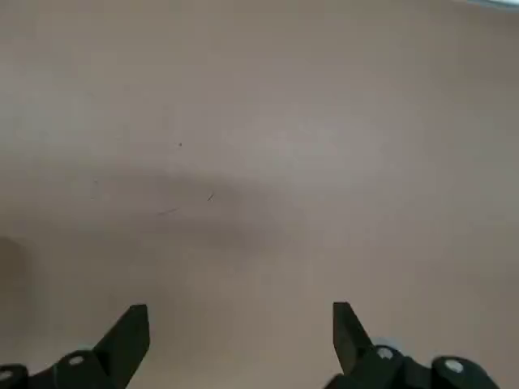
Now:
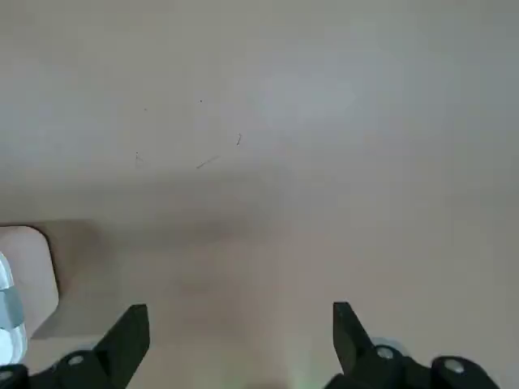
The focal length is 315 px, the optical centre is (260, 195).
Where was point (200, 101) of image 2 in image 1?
[179, 144]
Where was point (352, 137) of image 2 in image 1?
[334, 222]
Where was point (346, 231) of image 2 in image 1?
[306, 323]
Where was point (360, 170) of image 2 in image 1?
[335, 260]
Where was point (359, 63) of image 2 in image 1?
[359, 147]
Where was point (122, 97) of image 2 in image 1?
[95, 118]
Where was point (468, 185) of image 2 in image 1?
[448, 303]
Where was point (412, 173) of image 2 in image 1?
[391, 276]
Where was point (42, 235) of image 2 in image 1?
out of view
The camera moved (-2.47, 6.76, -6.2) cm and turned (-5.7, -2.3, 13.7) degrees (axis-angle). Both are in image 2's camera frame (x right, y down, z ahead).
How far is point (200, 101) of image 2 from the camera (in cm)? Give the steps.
Match in image 1: (179, 144)
Lens distortion: small
Corrected for the turn = (179, 144) rotated by (5.7, 2.3, -13.7) degrees = (177, 132)
Shift in y = 132 - 101 = 31 px
Pixels from centre = 132 - 195 = -63 px
Depth = (focal length * move down - pixels from centre * move ahead) / shift = (315 * 6.76 - (-63) * (-6.2)) / 31 = (2129.4 - 390.6) / 31 = 1738.8 / 31 = 56.1 cm
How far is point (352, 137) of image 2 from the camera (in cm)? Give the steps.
Match in image 1: (334, 222)
Lens distortion: small
Corrected for the turn = (334, 222) rotated by (5.7, 2.3, -13.7) degrees = (348, 171)
Shift in y = 171 - 137 = 34 px
Pixels from centre = 171 - 195 = -24 px
Depth = (focal length * move down - pixels from centre * move ahead) / shift = (315 * 6.76 - (-24) * (-6.2)) / 34 = (2129.4 - 148.8) / 34 = 1980.6 / 34 = 58.3 cm
